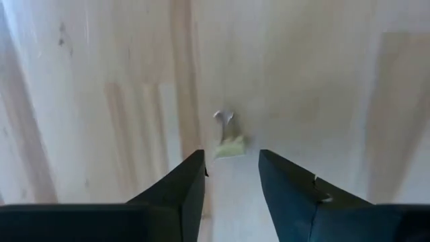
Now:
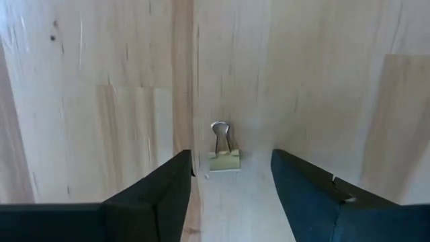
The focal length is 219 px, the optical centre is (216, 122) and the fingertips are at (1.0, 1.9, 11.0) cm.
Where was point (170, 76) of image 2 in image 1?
[173, 71]
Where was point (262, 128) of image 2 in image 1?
[262, 115]
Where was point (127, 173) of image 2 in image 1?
[139, 166]
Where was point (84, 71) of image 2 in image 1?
[93, 71]
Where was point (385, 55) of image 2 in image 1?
[382, 34]
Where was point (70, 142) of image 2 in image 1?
[84, 139]
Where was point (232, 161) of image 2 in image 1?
[236, 148]
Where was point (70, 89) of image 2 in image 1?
[81, 88]
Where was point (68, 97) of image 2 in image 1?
[80, 96]
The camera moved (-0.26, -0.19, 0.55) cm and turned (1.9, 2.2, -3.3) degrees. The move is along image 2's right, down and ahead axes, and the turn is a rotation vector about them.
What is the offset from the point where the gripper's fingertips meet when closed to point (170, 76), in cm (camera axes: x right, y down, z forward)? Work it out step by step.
Match in image 1: (173, 71)
Lens distortion: small
With the camera's turn undone = (173, 71) rotated by (-1.9, -2.2, 3.3) degrees = (167, 76)
Parallax in x = 167 - 170 = -3 px, too small to triangulate
Estimated depth ≈ 10.8 cm
Right of the camera = (x - centre x) * depth / focal length = (170 - 216) * 10.8 / 219 = -2.3 cm
Down from the camera = (y - centre y) * depth / focal length = (76 - 122) * 10.8 / 219 = -2.3 cm
From the fingertips = (right, down, depth) - fingertips = (-2.3, -2.3, 10.8) - (1.0, 1.9, 11.0) = (-3.3, -4.2, -0.2) cm
Would the fingertips close on that exact spot? no
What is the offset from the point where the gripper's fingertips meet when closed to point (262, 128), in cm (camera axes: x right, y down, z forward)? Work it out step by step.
Match in image 1: (262, 115)
Lens distortion: small
With the camera's turn undone = (262, 115) rotated by (-1.9, -2.2, 3.3) degrees = (253, 125)
Parallax in x = 253 - 262 = -9 px, too small to triangulate
Estimated depth ≈ 11.1 cm
Right of the camera = (x - centre x) * depth / focal length = (262 - 216) * 11.1 / 219 = 2.3 cm
Down from the camera = (y - centre y) * depth / focal length = (128 - 122) * 11.1 / 219 = 0.3 cm
From the fingertips = (right, down, depth) - fingertips = (2.3, 0.3, 11.1) - (1.0, 1.9, 11.0) = (1.3, -1.6, 0.1) cm
Would the fingertips close on that exact spot? maybe
